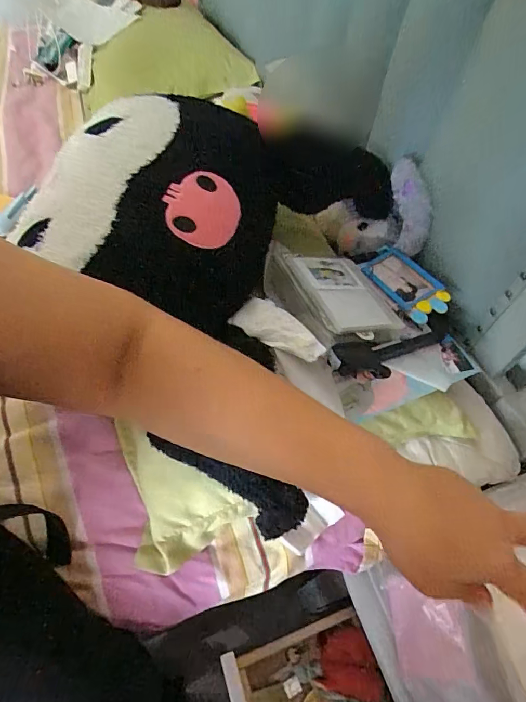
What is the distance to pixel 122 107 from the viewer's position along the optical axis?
0.64 metres

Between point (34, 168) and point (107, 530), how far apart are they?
3.488 feet

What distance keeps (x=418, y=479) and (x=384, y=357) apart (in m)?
0.29

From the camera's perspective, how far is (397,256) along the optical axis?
62.5cm

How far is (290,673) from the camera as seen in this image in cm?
57.1

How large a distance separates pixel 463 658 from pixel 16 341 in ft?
1.46

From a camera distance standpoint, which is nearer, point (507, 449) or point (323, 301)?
point (323, 301)

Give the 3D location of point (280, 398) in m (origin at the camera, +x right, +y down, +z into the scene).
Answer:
(0.012, 0.031, 0.268)

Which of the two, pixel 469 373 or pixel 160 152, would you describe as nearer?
pixel 160 152

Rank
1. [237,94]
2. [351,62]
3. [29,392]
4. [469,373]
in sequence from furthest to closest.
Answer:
[237,94] > [469,373] > [351,62] > [29,392]

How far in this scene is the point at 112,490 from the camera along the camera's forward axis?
1.673 ft

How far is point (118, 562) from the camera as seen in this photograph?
47.3cm

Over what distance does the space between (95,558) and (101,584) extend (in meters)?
0.03

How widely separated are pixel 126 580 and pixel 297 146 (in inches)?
23.89

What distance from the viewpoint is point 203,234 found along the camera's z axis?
438mm

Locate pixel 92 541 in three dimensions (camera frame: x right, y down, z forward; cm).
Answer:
(-20.0, 22.3, 48.1)

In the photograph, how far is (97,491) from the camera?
510mm

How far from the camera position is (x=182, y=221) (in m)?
0.44

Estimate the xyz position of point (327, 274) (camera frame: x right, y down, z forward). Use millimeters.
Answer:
(84, -100, 540)

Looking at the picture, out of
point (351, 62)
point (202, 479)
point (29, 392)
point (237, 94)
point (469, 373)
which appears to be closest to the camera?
point (29, 392)

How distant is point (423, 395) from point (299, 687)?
433 mm

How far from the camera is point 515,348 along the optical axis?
587mm
